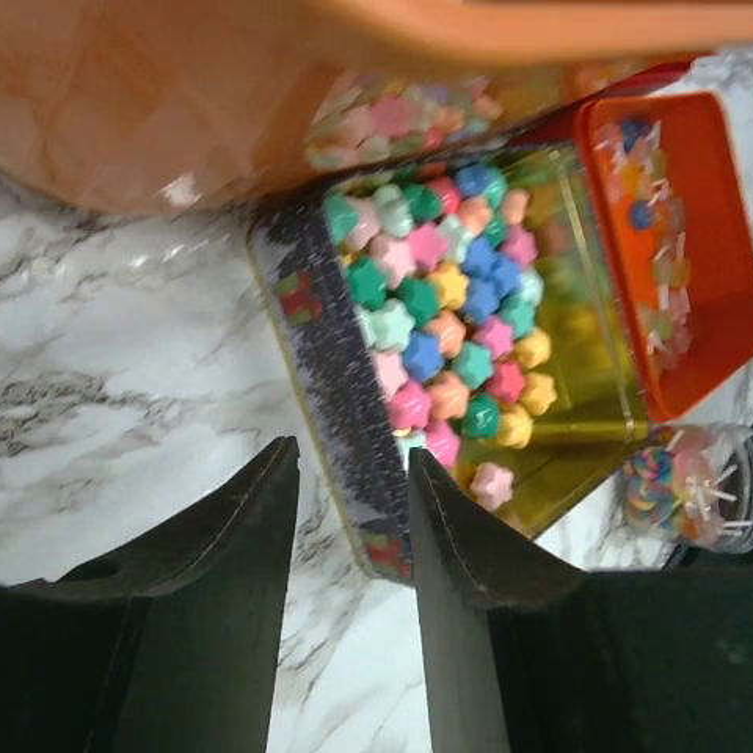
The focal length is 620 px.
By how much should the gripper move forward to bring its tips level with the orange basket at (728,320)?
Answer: Something like 9.9 in.
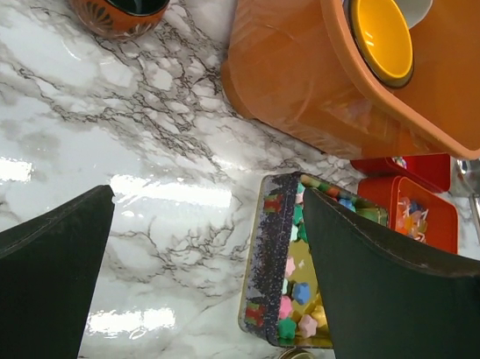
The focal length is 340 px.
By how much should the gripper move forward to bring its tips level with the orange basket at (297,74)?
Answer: Something like 5.9 in.
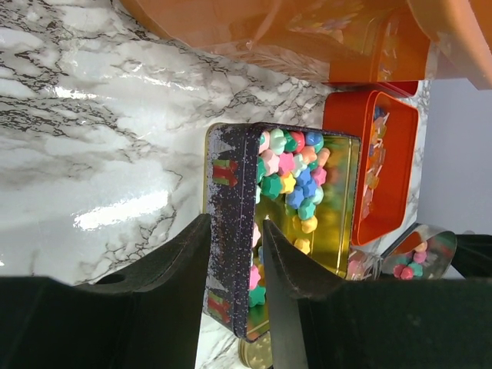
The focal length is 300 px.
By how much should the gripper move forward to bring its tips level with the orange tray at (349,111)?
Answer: Something like 8.1 in.
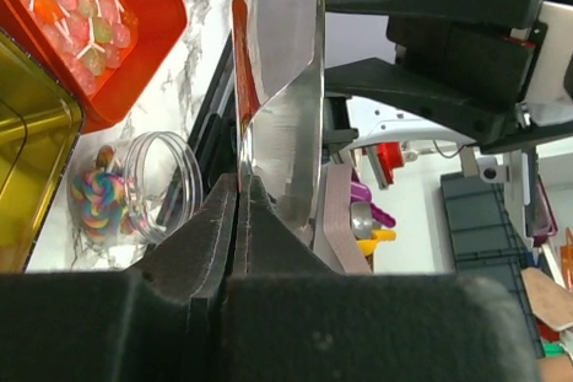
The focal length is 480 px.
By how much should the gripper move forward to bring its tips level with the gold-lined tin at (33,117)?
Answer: Something like 4.5 in.
